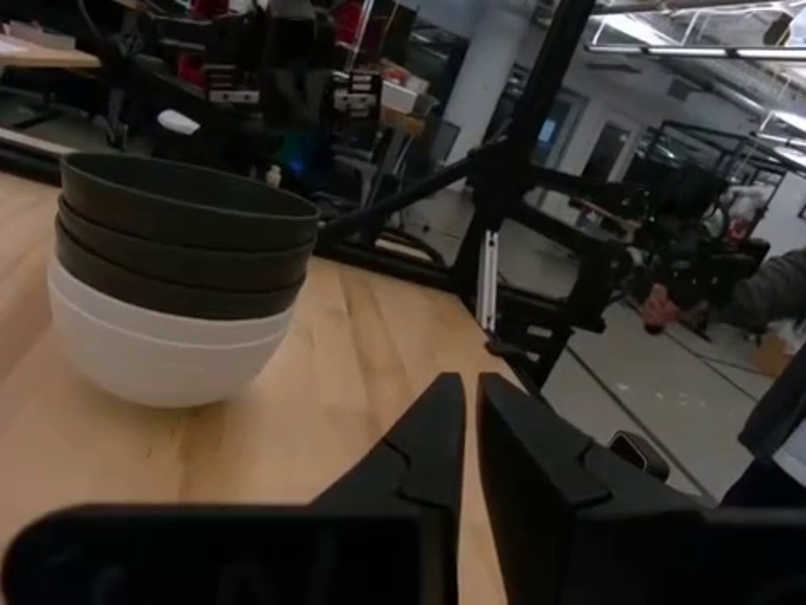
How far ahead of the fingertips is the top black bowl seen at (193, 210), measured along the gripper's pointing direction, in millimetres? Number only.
173

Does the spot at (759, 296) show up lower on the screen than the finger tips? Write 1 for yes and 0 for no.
0

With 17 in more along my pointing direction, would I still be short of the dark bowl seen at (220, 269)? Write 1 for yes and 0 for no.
0

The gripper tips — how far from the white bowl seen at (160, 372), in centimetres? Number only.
25.3

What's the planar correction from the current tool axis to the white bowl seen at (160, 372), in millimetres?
159 to the left, 83 down

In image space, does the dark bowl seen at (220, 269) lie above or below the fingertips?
above

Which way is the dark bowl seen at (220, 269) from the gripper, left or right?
left

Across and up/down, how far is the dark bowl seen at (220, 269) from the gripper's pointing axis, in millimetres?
119 to the left, 25 down

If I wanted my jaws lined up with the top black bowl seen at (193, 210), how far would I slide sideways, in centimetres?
12.5 to the left

